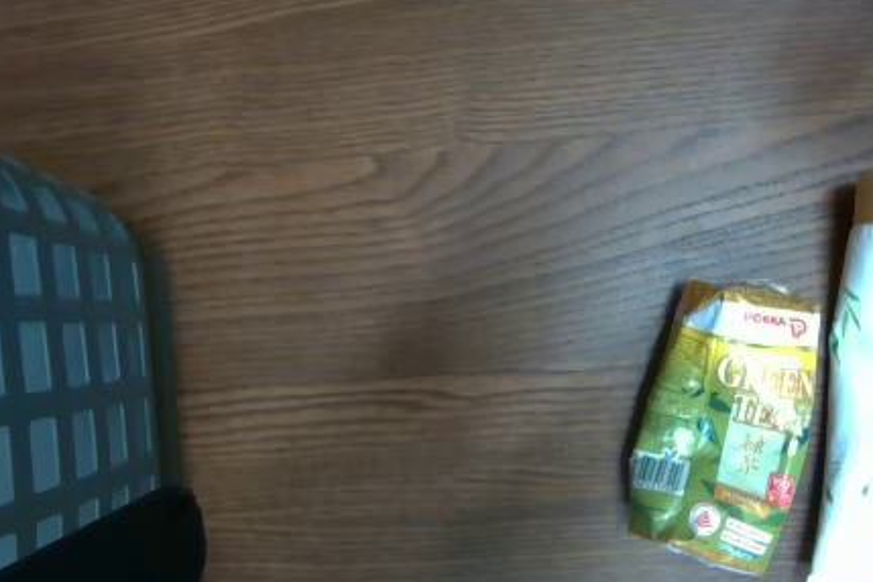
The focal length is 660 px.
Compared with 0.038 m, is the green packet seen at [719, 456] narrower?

no

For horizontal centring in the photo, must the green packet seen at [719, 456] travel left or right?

left

